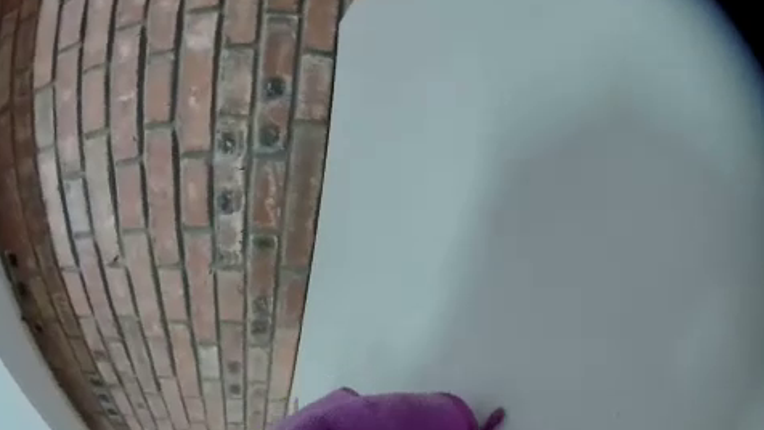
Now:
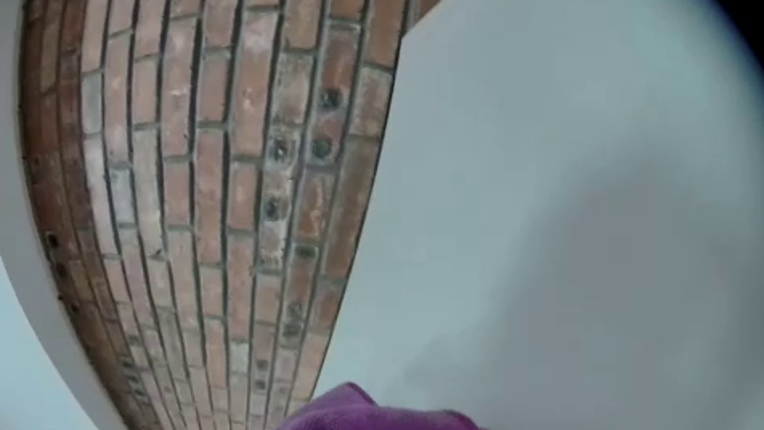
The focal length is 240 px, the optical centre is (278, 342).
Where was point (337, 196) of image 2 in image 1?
[290, 182]
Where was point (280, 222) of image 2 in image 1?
[235, 214]
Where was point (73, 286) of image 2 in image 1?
[35, 305]
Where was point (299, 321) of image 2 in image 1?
[266, 316]
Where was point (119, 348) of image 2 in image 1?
[86, 366]
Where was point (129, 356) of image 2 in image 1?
[97, 374]
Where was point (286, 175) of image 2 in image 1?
[236, 166]
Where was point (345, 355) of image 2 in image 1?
[317, 348]
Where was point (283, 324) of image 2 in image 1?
[250, 322]
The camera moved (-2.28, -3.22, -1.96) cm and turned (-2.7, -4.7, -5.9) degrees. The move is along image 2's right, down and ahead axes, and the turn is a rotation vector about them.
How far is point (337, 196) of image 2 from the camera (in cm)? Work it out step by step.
Same point in image 1: (290, 182)
Lens distortion: too large to triangulate
Depth ~ 35.5 cm
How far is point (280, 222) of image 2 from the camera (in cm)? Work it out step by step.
Same point in image 1: (235, 214)
Lens distortion: too large to triangulate
Depth ~ 39.2 cm
